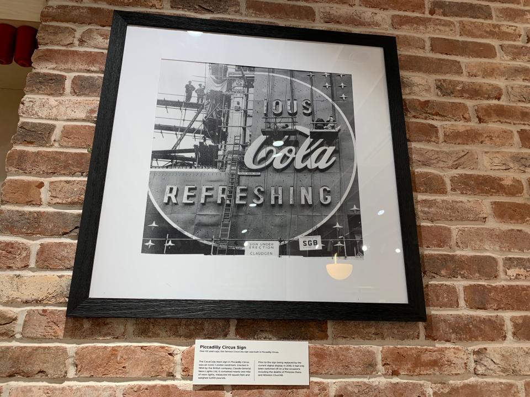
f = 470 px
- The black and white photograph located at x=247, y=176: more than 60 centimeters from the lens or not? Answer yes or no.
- yes
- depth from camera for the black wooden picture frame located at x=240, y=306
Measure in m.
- about 1.03 meters
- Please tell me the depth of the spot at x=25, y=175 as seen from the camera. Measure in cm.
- about 109 centimeters
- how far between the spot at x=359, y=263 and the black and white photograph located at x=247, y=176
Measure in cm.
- about 33 centimeters
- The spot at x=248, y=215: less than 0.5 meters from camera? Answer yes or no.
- no
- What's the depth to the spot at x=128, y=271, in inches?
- about 41 inches
